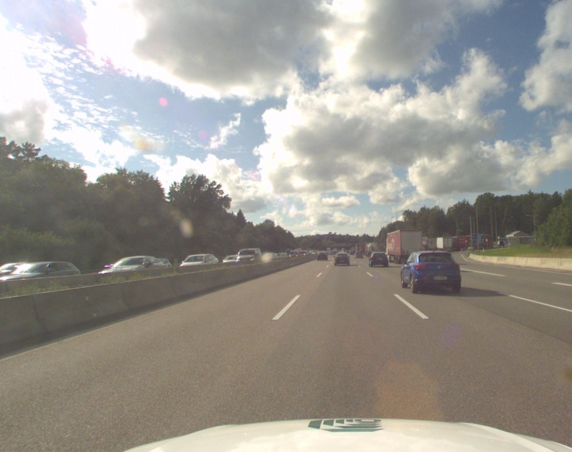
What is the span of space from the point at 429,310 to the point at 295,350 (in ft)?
17.7

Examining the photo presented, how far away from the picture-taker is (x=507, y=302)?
476 inches

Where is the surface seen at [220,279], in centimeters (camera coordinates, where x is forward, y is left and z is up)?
(2221, 308, -263)

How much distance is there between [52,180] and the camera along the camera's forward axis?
247 feet

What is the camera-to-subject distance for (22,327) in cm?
885

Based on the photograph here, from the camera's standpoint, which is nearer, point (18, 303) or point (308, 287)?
point (18, 303)

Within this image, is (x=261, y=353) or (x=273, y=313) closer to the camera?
(x=261, y=353)

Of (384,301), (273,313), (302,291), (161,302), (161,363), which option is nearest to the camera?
(161,363)

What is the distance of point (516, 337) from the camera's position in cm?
714

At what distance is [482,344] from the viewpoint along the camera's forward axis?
6.72 m

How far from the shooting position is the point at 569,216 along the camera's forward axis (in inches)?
2893

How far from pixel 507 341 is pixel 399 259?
45.9m

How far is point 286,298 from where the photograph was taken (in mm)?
15059

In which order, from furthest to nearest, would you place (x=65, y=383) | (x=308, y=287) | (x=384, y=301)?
(x=308, y=287) → (x=384, y=301) → (x=65, y=383)

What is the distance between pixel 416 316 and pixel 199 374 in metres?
5.92

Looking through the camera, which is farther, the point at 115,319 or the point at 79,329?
the point at 115,319

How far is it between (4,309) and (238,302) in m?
6.65

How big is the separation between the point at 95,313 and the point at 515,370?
947 cm

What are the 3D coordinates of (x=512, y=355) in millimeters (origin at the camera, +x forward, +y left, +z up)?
(5997, -3291, -1853)

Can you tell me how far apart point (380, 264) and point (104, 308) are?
3353cm

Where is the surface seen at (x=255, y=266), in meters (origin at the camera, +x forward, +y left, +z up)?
(31.53, 1.93, -2.84)

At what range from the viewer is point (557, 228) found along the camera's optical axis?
69732mm

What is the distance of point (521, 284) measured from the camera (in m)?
18.1
